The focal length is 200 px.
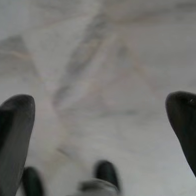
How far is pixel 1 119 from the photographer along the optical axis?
0.063 metres

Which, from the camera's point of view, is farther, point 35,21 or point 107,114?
point 35,21

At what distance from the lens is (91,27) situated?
77.8 cm

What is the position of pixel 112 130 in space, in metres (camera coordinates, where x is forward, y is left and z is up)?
(0.656, -0.042, -0.103)

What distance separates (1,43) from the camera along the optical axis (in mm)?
782

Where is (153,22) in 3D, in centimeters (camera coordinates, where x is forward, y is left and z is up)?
(82.0, -22.0, 30.1)

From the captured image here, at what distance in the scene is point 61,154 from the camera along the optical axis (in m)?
0.655

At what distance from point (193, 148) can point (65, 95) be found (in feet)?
2.070

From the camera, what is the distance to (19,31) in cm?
78.4

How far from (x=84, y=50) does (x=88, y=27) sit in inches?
4.11

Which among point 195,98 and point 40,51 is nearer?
point 195,98

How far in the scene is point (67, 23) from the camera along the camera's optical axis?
78.0 centimetres

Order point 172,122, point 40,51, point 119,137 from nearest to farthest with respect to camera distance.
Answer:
1. point 172,122
2. point 119,137
3. point 40,51

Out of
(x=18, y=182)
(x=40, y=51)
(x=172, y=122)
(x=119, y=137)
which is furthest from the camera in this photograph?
(x=40, y=51)

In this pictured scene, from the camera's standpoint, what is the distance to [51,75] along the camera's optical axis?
73.0cm

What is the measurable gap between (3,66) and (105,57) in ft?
1.329

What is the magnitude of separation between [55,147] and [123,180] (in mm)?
233

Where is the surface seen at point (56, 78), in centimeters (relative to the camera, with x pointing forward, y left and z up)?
(72.4, 15.5, 7.1)

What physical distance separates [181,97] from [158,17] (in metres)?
0.828

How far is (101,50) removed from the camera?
0.751 m

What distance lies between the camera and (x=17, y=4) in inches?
31.80

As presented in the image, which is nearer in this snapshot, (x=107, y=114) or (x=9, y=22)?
(x=107, y=114)

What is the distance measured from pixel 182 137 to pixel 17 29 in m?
0.842
